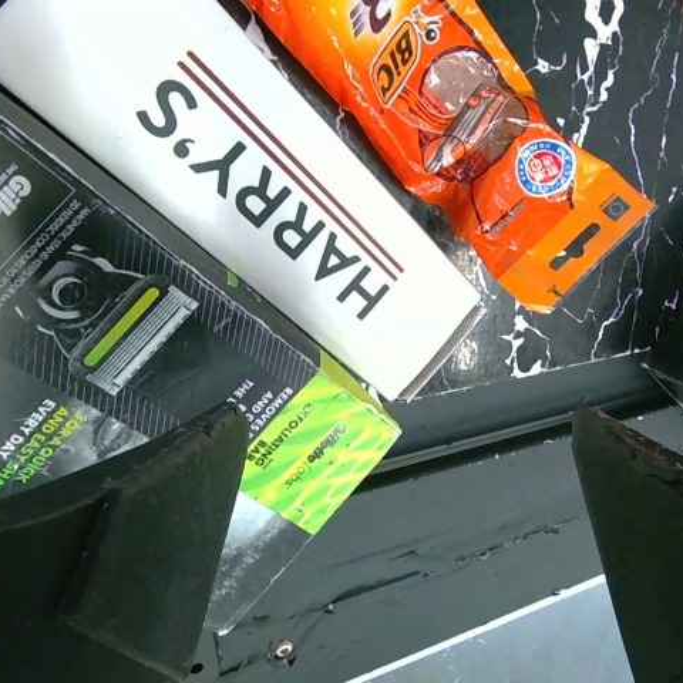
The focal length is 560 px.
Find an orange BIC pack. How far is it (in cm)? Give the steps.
Pixel: (426, 74)
Opposite edges: (388, 164), (512, 55)
Size in the image = √((512 - 388)² + (164 - 55)²) = 165 px
Actual size ≈ 6.5 cm
Distance from the camera = focal length · actual size / size in the image = 560 · 6.5 / 165 = 22.1 cm
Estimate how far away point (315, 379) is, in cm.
18.2
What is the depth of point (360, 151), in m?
0.217
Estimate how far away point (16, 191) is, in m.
0.130
